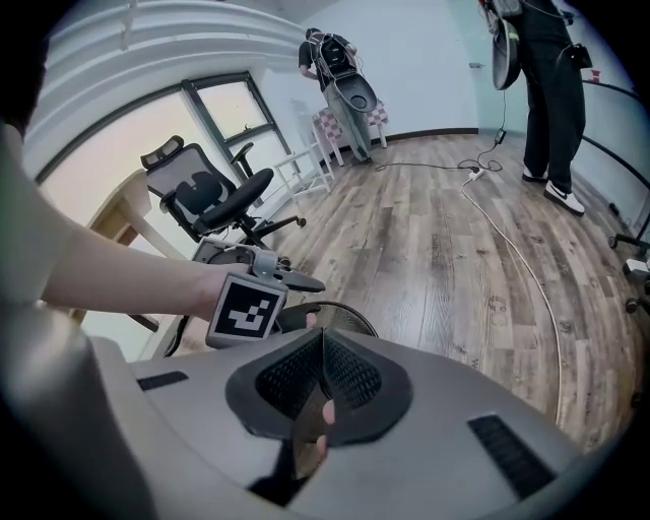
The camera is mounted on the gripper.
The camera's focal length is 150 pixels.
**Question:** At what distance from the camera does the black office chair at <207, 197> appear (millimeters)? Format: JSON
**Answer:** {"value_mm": 875}

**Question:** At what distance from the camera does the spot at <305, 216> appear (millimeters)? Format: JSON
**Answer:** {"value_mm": 1200}

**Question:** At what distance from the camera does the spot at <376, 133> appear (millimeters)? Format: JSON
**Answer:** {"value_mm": 2062}

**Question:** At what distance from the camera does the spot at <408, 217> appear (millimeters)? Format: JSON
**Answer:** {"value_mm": 736}

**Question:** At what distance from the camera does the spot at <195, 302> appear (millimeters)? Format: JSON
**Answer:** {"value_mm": 117}

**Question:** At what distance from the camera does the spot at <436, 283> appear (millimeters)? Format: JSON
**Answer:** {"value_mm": 464}

